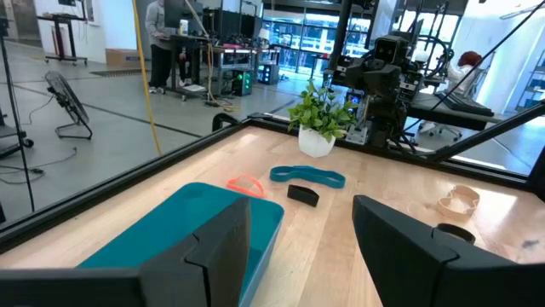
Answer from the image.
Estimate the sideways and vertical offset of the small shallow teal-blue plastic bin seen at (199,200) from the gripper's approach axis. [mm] 104 left, then 112 down
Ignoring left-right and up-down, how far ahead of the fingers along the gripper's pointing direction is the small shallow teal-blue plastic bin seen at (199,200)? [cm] 20.4
